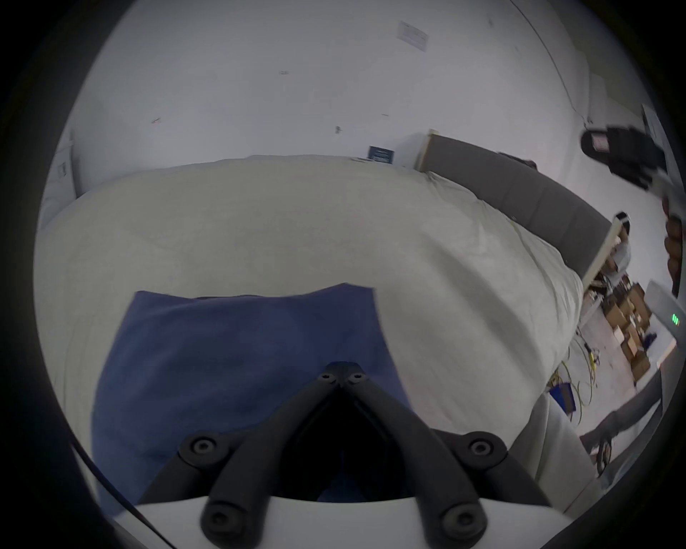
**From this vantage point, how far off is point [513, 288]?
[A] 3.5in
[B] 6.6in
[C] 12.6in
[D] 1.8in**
C

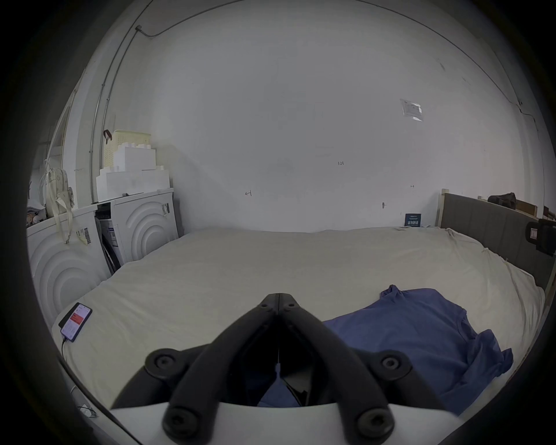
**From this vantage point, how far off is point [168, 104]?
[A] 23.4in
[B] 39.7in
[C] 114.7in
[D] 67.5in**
B

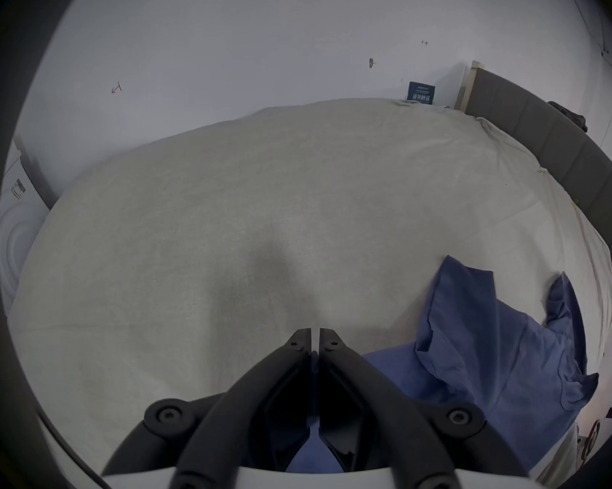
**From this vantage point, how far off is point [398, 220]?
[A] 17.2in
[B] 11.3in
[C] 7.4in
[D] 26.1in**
B

